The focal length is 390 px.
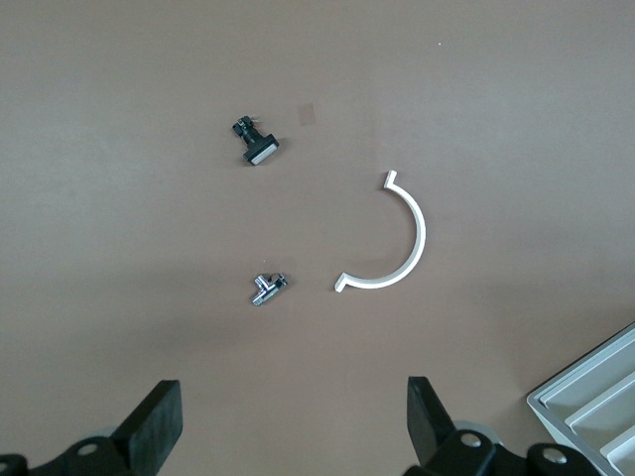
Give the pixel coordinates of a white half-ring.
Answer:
[421,234]

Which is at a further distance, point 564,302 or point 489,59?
point 564,302

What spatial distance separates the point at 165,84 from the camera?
54.2cm

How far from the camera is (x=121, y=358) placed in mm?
593

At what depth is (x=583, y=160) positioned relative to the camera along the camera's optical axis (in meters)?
0.572

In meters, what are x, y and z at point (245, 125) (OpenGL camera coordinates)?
(-0.105, 0.164, -0.537)

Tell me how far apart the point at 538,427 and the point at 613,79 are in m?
0.553

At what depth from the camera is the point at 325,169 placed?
1.849 feet

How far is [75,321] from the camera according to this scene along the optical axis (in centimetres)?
58.4

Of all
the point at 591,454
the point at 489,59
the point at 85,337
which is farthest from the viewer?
the point at 85,337

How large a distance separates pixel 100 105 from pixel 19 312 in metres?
0.337

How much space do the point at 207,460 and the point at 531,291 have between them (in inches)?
23.00

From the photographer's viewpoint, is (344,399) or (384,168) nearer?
(384,168)

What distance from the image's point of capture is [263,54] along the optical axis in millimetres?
540

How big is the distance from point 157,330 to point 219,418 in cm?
17.3

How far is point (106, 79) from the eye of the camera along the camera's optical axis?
1.767 ft

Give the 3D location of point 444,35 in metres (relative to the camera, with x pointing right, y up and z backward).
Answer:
(0.177, 0.295, -0.543)

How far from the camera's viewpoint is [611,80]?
557 mm
